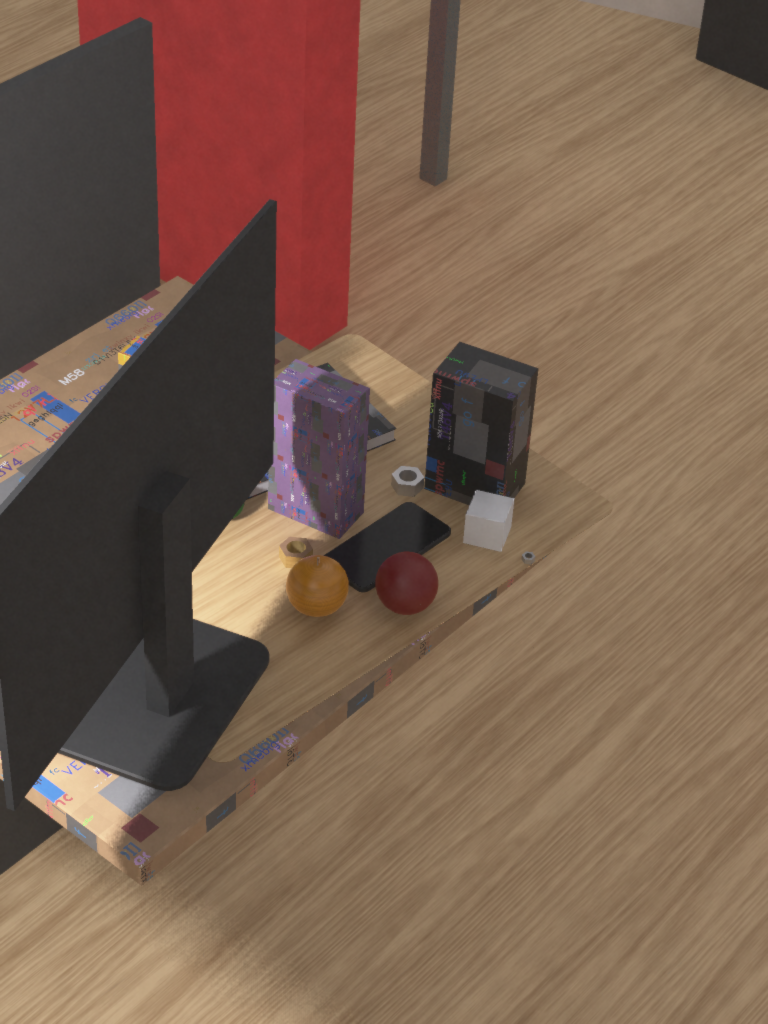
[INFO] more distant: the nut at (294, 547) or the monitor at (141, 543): nut
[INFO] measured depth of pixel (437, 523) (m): 2.3
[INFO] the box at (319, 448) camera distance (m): 2.3
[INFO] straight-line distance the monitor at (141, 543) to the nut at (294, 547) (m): 0.4
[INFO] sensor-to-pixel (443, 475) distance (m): 2.4
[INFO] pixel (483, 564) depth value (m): 2.3
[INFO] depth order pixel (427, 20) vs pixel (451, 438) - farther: pixel (427, 20)
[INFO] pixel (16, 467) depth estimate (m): 2.4
